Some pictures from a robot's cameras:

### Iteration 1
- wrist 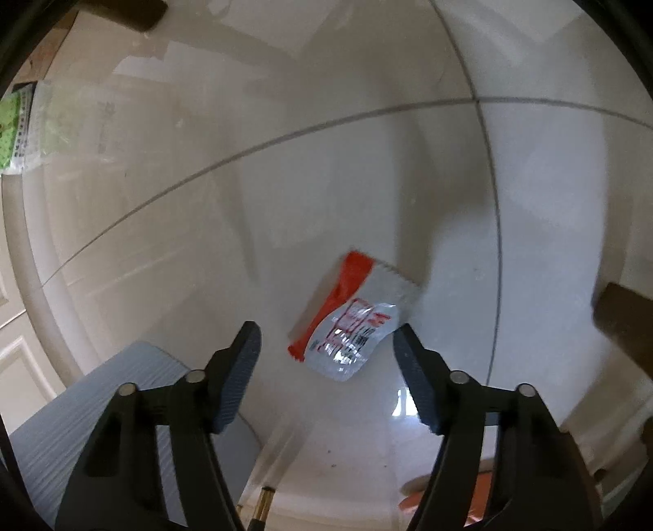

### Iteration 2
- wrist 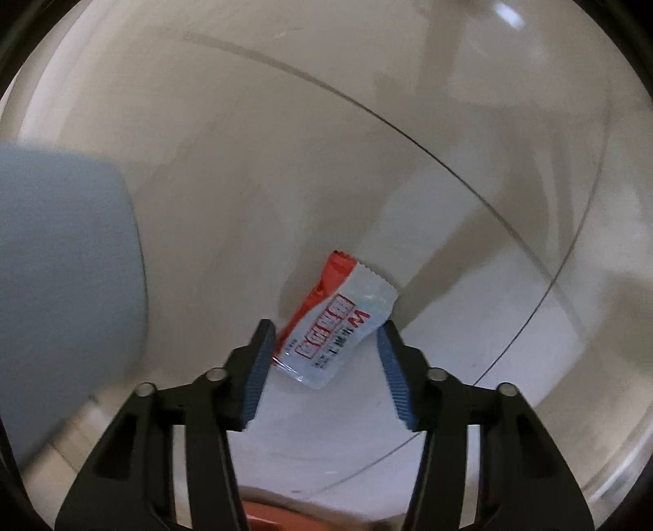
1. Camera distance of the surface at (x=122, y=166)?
approximately 132 millimetres
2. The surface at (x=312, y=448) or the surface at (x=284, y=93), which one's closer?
the surface at (x=284, y=93)
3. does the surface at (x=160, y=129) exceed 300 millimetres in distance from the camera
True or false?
false
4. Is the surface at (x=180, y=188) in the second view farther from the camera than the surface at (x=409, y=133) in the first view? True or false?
true
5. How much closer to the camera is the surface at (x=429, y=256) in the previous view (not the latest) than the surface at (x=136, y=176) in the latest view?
26 millimetres
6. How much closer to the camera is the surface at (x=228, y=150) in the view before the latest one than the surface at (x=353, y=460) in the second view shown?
44 millimetres
